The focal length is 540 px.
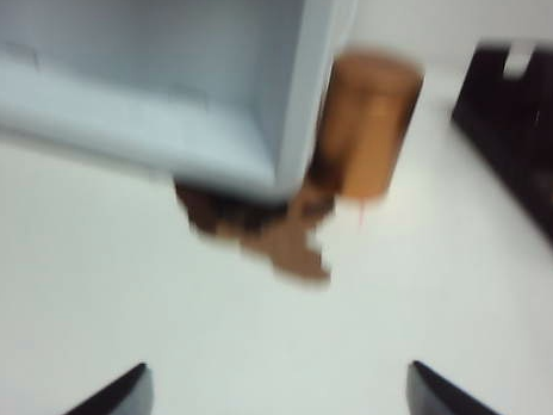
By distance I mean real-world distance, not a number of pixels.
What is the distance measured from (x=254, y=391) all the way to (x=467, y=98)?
0.248m

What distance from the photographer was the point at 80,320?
215mm

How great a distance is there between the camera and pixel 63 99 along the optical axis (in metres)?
0.309

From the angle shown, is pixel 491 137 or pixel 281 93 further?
pixel 491 137

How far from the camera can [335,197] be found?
11.57 inches

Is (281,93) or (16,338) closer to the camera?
(16,338)

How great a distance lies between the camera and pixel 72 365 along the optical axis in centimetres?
19.8

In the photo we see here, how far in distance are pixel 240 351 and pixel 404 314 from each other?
3.12 inches

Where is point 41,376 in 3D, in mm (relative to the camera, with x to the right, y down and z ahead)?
(-85, 61, 193)

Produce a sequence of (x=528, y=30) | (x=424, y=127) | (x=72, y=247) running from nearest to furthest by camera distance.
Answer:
(x=72, y=247)
(x=424, y=127)
(x=528, y=30)

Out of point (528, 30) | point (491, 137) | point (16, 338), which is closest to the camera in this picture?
point (16, 338)

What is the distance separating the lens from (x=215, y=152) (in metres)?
0.288

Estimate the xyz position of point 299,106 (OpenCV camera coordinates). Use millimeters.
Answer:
(10, -45, 244)

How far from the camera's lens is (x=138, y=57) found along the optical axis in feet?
0.953

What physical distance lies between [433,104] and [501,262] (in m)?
0.183

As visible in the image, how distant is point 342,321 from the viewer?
0.235 m

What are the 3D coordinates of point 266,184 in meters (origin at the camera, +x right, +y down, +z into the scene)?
(-0.005, -0.011, 0.269)

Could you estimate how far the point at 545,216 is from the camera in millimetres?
309

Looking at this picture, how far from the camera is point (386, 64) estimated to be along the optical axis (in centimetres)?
28.0

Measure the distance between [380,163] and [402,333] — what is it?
9.3 centimetres

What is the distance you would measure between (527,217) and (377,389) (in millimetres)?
168

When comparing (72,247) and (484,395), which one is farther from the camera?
(72,247)

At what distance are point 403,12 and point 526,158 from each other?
7.26 inches
